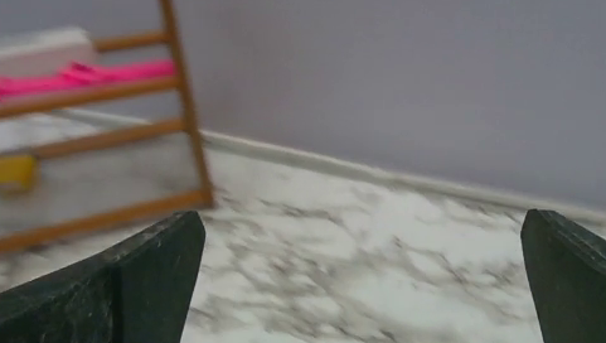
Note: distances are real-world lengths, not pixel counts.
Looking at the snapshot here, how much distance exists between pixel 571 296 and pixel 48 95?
526 millimetres

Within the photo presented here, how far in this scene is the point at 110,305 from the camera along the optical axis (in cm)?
10.5

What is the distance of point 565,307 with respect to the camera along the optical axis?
0.111 meters

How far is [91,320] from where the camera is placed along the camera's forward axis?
0.324 ft

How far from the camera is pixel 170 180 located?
680 millimetres

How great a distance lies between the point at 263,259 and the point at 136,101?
365 mm

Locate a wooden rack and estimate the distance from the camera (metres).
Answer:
(165, 0), 0.506 metres

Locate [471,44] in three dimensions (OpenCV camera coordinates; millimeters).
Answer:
(172, -129, 535)

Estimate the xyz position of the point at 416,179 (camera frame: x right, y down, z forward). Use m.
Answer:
(0.134, 0.010, 0.633)

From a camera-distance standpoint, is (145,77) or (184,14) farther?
(184,14)

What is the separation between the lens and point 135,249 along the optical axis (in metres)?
0.116

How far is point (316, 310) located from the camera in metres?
0.494

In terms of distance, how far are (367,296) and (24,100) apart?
1.166ft

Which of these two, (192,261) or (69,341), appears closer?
(69,341)

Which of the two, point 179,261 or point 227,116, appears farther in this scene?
point 227,116

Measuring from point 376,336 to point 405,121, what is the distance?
0.261m

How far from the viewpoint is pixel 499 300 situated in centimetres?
47.7

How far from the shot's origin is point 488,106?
1.852ft
